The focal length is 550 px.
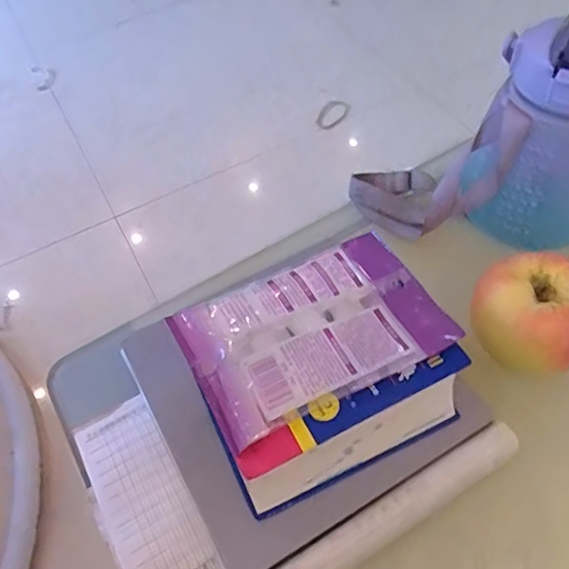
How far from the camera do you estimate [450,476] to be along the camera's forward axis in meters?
0.349

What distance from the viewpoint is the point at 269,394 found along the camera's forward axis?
30.8cm

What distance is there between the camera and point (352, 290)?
0.355m

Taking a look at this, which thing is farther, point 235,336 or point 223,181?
point 223,181

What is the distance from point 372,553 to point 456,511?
0.064 meters

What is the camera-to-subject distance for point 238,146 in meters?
1.621

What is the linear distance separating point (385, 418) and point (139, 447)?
0.590ft

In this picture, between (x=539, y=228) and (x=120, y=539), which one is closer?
(x=120, y=539)

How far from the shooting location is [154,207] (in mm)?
1192

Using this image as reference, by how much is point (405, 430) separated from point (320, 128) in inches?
43.33

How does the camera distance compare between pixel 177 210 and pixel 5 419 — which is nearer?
pixel 5 419

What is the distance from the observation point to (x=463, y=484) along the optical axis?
350mm

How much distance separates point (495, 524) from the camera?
0.356m

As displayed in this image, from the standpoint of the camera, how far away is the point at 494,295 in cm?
37.5

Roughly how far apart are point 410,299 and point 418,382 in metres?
0.058

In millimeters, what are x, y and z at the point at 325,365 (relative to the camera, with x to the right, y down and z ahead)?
(24, 46, 317)

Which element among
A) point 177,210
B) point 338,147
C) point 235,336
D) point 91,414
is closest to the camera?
point 235,336

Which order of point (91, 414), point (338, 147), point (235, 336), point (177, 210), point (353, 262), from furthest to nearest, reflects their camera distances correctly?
point (338, 147) > point (177, 210) > point (91, 414) > point (353, 262) > point (235, 336)

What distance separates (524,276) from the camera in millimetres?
381

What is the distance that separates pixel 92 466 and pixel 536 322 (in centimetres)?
31.9

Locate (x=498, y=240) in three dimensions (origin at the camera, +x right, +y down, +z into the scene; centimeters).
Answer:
(18.2, -3.8, 47.0)

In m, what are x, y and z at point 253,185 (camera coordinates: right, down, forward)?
(-0.072, -0.229, 1.269)

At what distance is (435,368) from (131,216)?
38.42 inches
